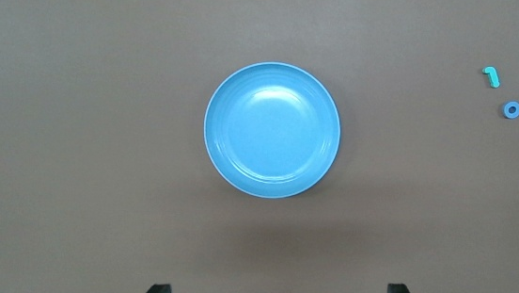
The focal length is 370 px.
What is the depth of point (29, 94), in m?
0.547
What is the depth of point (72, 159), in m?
0.562
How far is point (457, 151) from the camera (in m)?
0.555
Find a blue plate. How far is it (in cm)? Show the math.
Pixel: (273, 125)
Edges: (204, 130), (339, 130)
Apparent size = 339 - 204 = 135 px
Physical size ≈ 19.7 cm
Depth = focal length × physical size / apparent size = 370 × 19.7 / 135 = 54.0 cm
